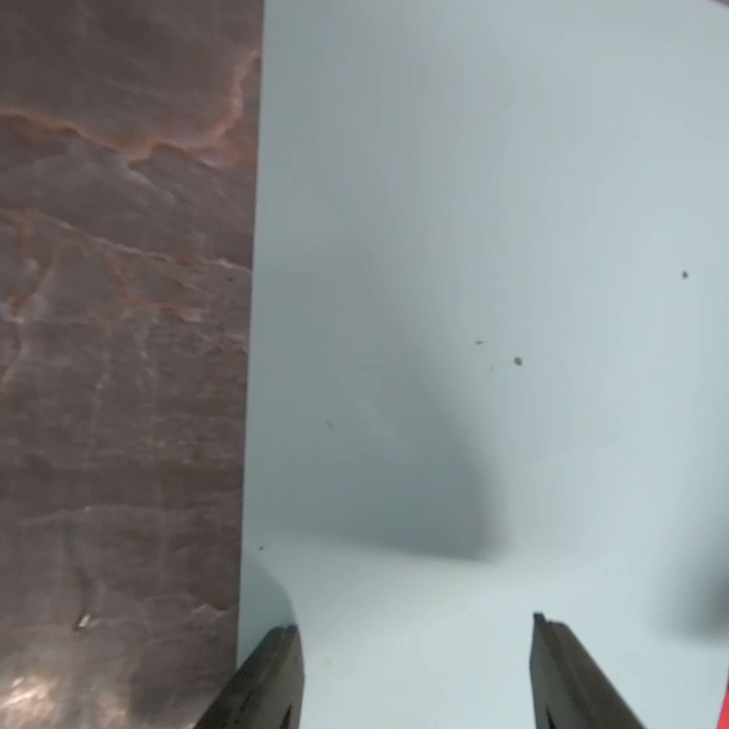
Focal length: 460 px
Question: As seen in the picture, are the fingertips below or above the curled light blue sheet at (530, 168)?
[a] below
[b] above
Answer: [a]

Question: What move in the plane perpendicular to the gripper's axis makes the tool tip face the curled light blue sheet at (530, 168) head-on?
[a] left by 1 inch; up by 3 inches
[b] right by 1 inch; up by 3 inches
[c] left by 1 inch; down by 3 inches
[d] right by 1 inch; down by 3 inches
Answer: [b]

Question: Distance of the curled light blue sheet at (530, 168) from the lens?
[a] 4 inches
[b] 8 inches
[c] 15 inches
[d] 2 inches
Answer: [a]

